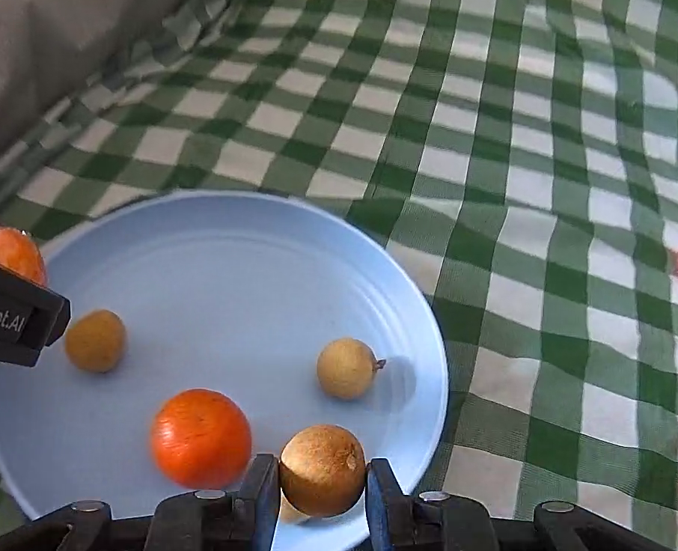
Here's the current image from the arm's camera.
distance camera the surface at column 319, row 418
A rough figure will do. The camera is 0.23 m from the surface at column 319, row 418.
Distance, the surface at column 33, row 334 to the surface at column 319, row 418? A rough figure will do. It's about 0.13 m.
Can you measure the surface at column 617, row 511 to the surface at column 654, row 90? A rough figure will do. About 0.38 m.
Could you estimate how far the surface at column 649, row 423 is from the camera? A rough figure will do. That's 0.25 m.
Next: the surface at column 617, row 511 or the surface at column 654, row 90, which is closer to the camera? The surface at column 617, row 511 is closest.
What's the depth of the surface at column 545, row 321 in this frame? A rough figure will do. I'd say 0.29 m.
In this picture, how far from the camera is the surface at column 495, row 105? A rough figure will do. Estimated at 0.44 m.
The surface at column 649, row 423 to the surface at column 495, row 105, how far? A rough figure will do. I'd say 0.29 m.
